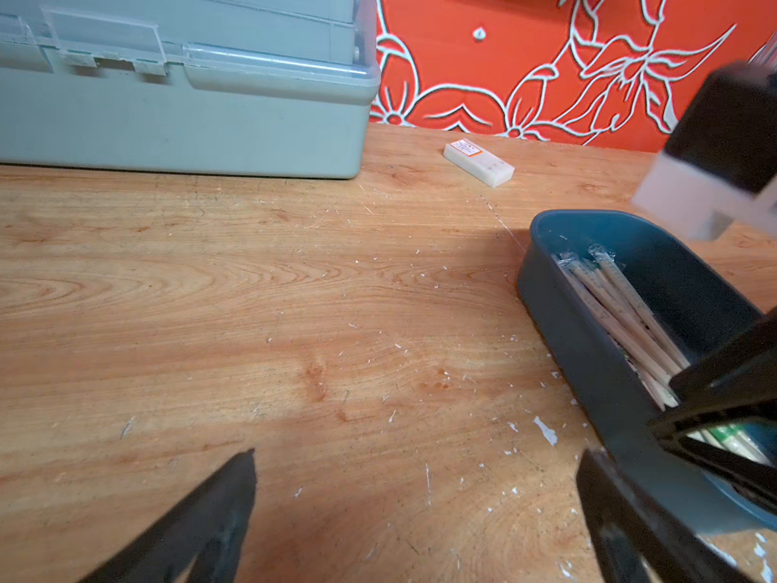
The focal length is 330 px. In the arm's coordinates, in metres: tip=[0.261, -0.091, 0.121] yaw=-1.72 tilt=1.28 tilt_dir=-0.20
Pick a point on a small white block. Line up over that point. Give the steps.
Small white block: pixel (491, 171)
Spot straight below the gripper: (376, 545)
Error right in the picture ≈ 0.123 m
Error up in the picture ≈ 0.385 m
Picture right, in the arm's axes = (cos(yaw), sin(yaw)) = (cos(-1.72), sin(-1.72)) = (-0.149, -0.989)
Picture up, in the arm's axes = (-sin(yaw), cos(yaw)) = (0.989, -0.149)
Move = error right * picture right + error up * picture up = 0.123 * (-0.149, -0.989) + 0.385 * (0.989, -0.149) = (0.362, -0.179) m
Goal = tip + move = (0.261, -0.091) + (0.362, -0.179) = (0.623, -0.270) m
Distance to move = sqrt(0.362^2 + (-0.179)^2) = 0.404 m
Lined up already (within 0.02 m)? 0.404 >= 0.02, so no
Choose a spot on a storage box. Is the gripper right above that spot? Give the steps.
Storage box: pixel (187, 86)
Spot straight below the gripper: (376, 545)
Error right in the picture ≈ -0.194 m
Error up in the picture ≈ 0.276 m
Picture right, in the arm's axes = (cos(yaw), sin(yaw)) = (cos(-1.72), sin(-1.72)) = (-0.149, -0.989)
Picture up, in the arm's axes = (-sin(yaw), cos(yaw)) = (0.989, -0.149)
Move = error right * picture right + error up * picture up = -0.194 * (-0.149, -0.989) + 0.276 * (0.989, -0.149) = (0.302, 0.151) m
Goal = tip + move = (0.261, -0.091) + (0.302, 0.151) = (0.563, 0.060) m
Distance to move = sqrt(0.302^2 + 0.151^2) = 0.338 m
Lined up (within 0.02 m)? 0.338 >= 0.02, so no
